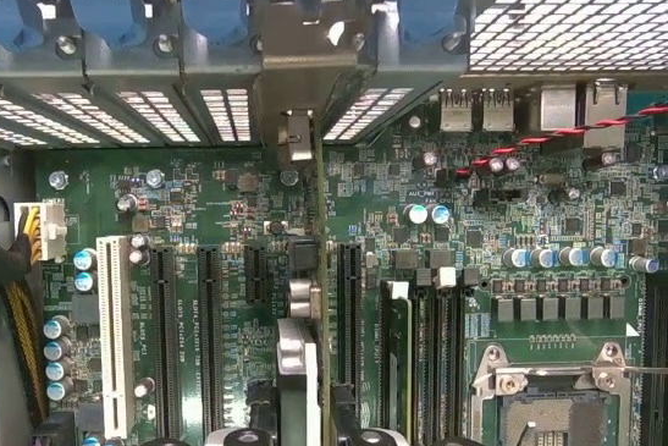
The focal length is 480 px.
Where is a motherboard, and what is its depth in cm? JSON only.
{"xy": [487, 290], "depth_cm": 21.8}
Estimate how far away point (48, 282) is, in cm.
21.0
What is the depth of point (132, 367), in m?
0.21
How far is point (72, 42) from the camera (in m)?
0.10
